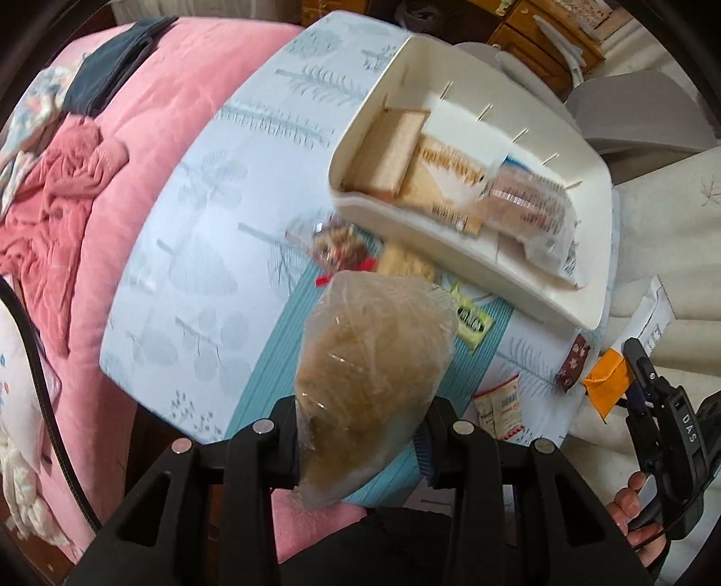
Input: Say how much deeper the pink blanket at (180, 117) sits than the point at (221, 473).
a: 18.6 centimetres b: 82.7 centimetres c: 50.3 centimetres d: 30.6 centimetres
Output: d
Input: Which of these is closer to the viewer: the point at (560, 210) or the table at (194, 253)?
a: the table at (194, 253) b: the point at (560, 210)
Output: b
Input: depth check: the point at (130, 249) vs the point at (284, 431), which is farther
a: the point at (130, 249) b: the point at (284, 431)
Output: a
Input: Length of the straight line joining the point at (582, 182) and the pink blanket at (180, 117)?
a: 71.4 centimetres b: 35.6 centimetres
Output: a
